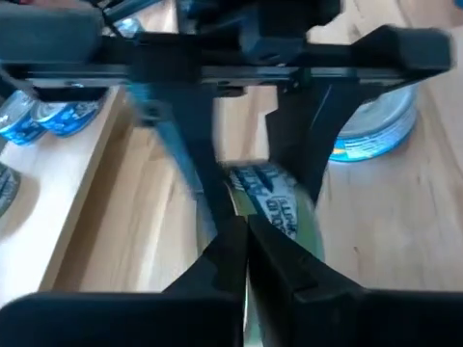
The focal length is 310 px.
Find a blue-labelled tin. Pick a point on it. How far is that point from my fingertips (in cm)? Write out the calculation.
Where the fingertips would meet: at (248, 231), depth ≈ 11.0 cm
Blue-labelled tin: at (65, 117), depth ≈ 34.2 cm
Ahead = object depth − fingertip depth = 34.2 − 11.0 = 23.2 cm
Right of the fingertips ≈ -18.0 cm
Down from the fingertips ≈ -8.4 cm
Straight-line distance = √(ahead² + right² + down²) = √(23.2² + (-18.0)² + (-8.4)²) = 30.5 cm
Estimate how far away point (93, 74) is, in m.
0.106
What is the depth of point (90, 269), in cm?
29.8
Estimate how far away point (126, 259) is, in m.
0.283
